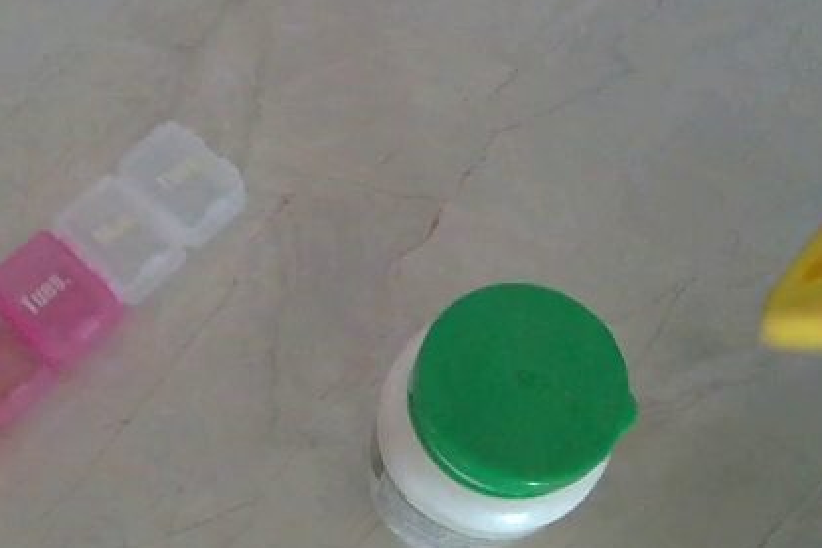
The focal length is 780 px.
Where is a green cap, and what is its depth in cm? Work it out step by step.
Location: (520, 396)
Opposite edges: (457, 300), (577, 480)
Span in pixels = √((577 - 457)² + (480 - 300)²) = 216 px
Actual span ≈ 3.9 cm
Depth = focal length · actual span / span in pixels = 780 · 3.9 / 216 = 14.1 cm
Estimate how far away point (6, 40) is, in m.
0.319
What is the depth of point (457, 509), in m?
0.155
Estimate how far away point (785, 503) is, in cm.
23.4
